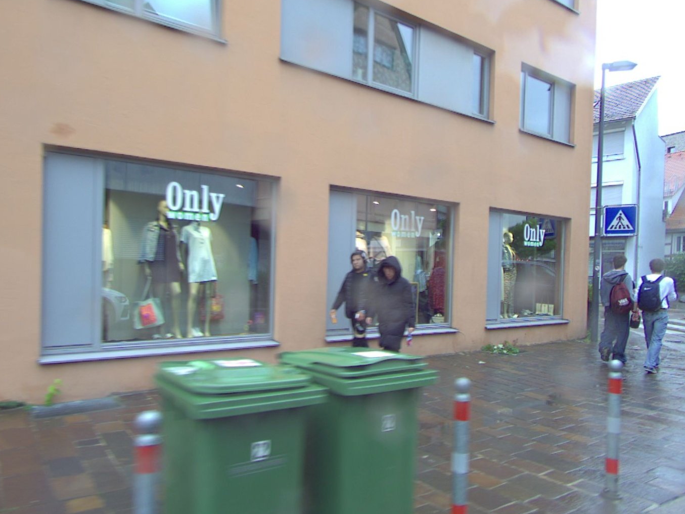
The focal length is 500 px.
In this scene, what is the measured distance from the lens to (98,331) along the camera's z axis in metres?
5.80

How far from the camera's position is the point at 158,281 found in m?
6.33

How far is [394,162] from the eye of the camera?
27.4ft

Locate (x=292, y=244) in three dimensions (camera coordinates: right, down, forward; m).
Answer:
(-0.72, -0.17, 7.05)

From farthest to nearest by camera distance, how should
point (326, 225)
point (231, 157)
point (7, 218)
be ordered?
point (326, 225), point (231, 157), point (7, 218)

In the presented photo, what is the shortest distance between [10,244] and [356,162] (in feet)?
16.0

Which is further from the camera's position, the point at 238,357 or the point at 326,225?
the point at 326,225

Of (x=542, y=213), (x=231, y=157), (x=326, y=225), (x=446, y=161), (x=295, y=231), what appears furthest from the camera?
(x=542, y=213)

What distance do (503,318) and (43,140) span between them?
8801 millimetres

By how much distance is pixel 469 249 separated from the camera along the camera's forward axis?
965cm

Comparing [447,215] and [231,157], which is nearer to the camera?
[231,157]

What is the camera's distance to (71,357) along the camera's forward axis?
5135 mm

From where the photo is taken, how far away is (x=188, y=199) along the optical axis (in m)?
6.26

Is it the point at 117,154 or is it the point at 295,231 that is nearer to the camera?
the point at 117,154

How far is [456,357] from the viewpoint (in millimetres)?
9315

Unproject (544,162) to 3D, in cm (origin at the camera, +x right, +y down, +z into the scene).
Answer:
(427, -192, 1122)

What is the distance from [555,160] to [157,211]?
8763 millimetres

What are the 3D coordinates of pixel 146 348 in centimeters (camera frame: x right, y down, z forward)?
(-237, 107, 581)

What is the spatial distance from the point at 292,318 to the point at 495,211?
527cm

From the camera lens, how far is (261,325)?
6.99 m

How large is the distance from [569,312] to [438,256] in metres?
3.81

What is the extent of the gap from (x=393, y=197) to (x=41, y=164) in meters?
5.57

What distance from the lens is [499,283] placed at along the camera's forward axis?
1124 cm
